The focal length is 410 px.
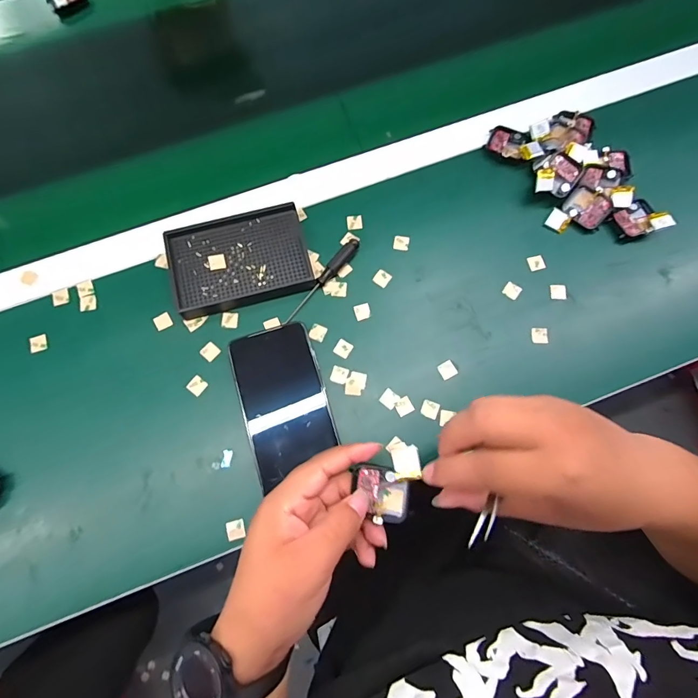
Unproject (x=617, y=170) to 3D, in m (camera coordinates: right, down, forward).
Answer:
(0.281, -0.187, 0.428)

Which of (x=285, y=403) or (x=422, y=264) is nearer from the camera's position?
(x=285, y=403)

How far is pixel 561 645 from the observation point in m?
0.275

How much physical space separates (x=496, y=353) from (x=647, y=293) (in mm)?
173

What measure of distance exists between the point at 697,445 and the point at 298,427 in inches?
45.60

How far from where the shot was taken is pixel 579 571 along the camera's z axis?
0.364 meters

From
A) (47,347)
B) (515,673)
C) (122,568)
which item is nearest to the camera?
(515,673)

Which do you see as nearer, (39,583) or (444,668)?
(444,668)

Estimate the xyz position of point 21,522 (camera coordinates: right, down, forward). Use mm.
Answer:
(-294, 155, 366)

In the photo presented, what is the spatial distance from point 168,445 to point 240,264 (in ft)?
0.617

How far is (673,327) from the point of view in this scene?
41.7 centimetres

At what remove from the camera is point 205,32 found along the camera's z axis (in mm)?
998

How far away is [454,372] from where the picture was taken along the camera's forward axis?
399mm

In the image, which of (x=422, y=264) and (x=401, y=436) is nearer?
(x=401, y=436)

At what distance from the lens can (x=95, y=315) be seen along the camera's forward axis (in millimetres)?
417

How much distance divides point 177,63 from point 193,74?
4.1 centimetres

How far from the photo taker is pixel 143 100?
3.477 ft

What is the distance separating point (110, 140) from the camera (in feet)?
3.472

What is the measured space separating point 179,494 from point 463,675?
10.41 inches

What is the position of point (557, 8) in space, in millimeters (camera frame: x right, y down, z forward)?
(617, -1006, 1210)

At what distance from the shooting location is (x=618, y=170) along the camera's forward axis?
43.1cm

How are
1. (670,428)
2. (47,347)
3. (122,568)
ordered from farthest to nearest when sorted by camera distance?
(670,428) → (47,347) → (122,568)

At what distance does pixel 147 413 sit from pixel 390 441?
0.771 feet
